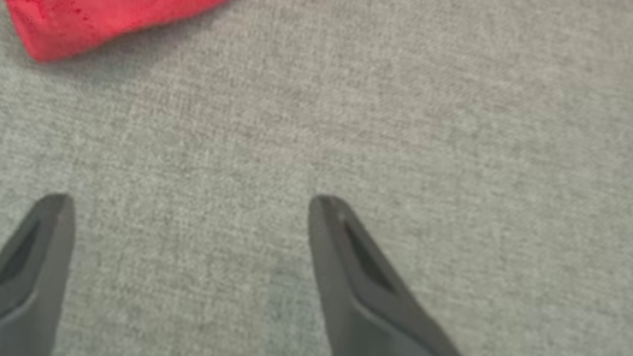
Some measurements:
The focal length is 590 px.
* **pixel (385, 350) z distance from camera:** 3.1 inches
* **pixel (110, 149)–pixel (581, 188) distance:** 4.3 inches
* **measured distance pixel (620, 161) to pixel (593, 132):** 0.4 inches
